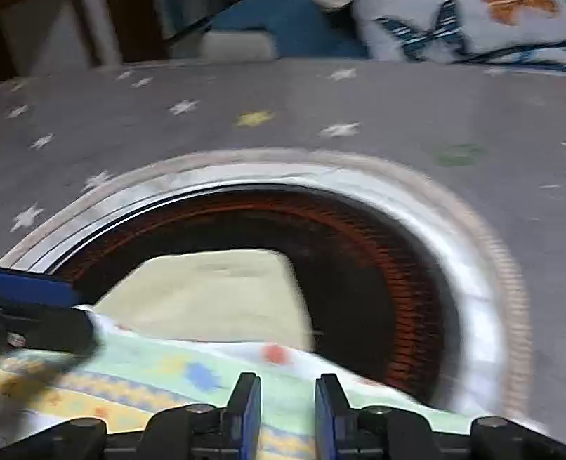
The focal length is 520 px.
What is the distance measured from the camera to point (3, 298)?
0.582ft

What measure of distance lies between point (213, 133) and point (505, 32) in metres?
1.12

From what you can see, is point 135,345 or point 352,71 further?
point 352,71

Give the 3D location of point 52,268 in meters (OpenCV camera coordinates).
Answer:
(-0.143, 0.023, 0.301)

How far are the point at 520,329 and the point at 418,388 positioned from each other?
5.4cm

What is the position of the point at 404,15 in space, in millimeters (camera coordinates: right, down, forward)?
(322, -576, 1287)

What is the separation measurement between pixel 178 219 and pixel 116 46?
7.819 ft

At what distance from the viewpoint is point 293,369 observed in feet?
0.61

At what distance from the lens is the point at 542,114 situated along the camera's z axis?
14.06 inches

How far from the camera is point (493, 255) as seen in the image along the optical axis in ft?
0.81

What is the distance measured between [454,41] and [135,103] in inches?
40.63

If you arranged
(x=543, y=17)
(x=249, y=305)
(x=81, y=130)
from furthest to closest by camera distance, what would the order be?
(x=543, y=17)
(x=81, y=130)
(x=249, y=305)

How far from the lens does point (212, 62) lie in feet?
1.80

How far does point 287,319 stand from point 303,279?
1.37 inches

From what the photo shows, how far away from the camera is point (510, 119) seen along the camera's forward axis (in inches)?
14.03

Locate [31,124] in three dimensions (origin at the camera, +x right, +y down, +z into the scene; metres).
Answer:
(-0.269, -0.116, 0.508)

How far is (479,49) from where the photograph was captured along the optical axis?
4.061ft

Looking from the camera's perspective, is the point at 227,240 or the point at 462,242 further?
the point at 227,240

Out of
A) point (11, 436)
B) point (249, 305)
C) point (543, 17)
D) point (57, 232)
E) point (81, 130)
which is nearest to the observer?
point (11, 436)

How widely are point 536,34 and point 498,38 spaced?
0.11 meters

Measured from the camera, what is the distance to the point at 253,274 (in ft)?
0.85

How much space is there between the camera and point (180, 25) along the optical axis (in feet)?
10.09

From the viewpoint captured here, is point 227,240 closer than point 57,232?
Yes
